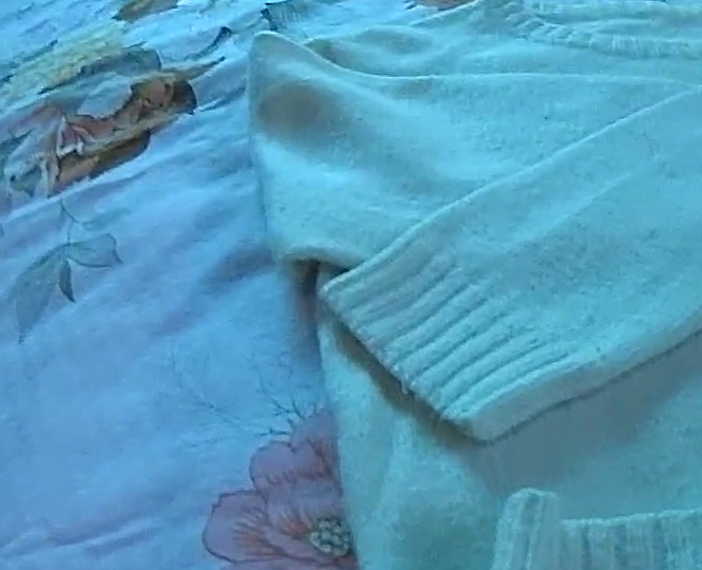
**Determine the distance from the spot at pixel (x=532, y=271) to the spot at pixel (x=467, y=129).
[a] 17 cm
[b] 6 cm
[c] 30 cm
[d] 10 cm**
d

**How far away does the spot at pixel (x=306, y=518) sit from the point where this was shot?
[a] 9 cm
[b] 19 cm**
b

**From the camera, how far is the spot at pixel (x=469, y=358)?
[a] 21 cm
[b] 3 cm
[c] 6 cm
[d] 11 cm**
a

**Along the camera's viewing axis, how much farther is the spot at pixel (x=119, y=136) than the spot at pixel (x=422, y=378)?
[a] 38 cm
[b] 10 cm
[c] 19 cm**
c

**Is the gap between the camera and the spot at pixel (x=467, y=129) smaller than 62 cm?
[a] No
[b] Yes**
b

